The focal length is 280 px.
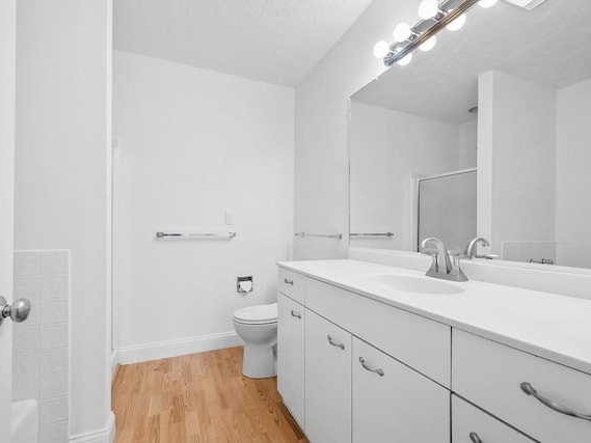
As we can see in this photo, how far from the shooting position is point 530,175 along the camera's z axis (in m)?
1.05

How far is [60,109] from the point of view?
3.95ft

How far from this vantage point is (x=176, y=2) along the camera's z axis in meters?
1.71

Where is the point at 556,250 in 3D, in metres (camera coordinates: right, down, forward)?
(0.87, 0.10, 0.99)

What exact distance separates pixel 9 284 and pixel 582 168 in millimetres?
1600

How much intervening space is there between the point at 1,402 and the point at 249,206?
2059 millimetres

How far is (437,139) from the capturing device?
1419 millimetres

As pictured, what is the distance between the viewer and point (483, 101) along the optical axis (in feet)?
3.95

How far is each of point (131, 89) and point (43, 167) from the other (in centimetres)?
125

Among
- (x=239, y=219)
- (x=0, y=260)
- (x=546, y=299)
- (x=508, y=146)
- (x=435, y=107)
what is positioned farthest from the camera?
(x=239, y=219)

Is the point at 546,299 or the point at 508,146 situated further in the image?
the point at 508,146

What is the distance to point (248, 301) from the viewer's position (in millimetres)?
2533

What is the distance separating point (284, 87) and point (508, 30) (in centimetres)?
193

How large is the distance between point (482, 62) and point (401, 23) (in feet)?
1.88

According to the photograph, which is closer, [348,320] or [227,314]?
[348,320]

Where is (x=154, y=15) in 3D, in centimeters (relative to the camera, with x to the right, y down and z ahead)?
(-91, -133, 179)

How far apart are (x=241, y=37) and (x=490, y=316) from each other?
222 centimetres

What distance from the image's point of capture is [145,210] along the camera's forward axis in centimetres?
218

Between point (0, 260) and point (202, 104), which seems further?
point (202, 104)

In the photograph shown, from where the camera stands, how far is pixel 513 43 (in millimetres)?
1096

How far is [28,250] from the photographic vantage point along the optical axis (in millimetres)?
1161

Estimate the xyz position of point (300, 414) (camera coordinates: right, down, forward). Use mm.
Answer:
(22, 929, 1369)

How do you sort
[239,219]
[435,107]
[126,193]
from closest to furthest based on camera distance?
[435,107], [126,193], [239,219]
